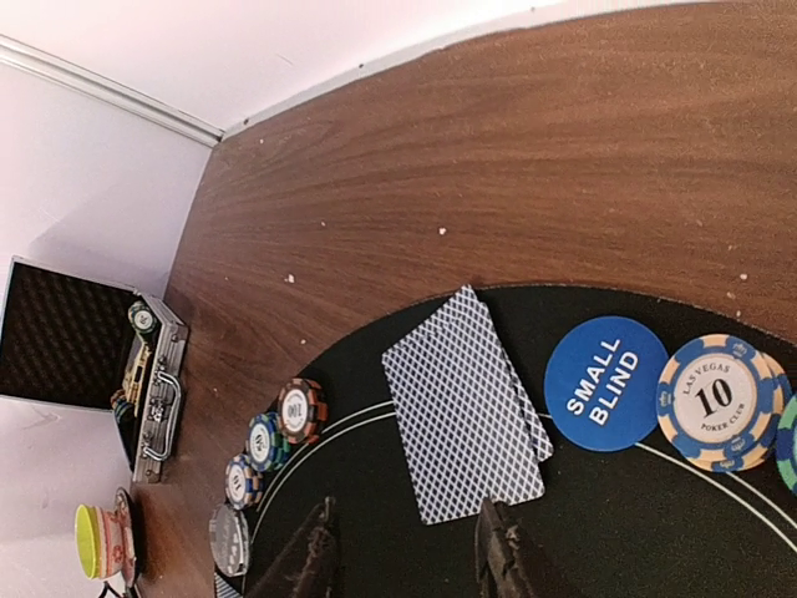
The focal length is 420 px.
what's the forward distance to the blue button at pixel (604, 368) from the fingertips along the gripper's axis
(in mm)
54 millimeters
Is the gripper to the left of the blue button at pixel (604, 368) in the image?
yes
